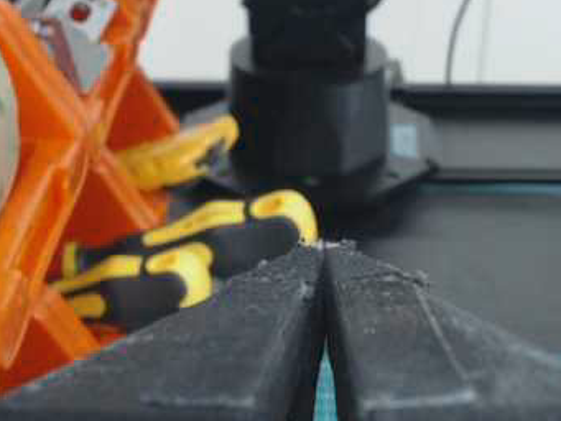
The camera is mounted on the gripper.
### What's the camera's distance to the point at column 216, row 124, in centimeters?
Somewhere near 58 centimeters.

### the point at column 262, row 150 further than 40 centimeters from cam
yes

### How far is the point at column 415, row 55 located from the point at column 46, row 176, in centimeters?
Estimated: 194 centimeters.

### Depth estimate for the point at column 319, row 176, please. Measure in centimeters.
88 centimeters.

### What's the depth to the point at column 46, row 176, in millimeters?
I'd estimate 346 millimeters.

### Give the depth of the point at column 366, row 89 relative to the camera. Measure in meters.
I'd estimate 0.86 meters.

